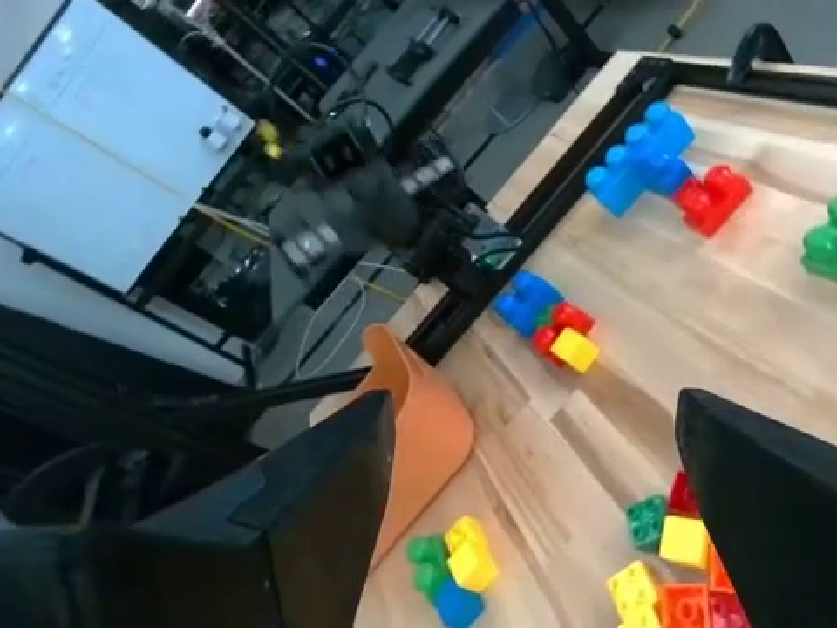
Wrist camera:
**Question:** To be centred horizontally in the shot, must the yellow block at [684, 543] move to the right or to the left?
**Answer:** left

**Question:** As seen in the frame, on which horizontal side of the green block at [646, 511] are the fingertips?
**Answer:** left

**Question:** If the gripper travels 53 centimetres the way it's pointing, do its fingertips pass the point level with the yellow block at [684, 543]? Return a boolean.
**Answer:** true

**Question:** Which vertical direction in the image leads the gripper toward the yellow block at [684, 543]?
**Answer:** down

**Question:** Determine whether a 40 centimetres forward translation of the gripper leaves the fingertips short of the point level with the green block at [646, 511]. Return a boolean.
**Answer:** false

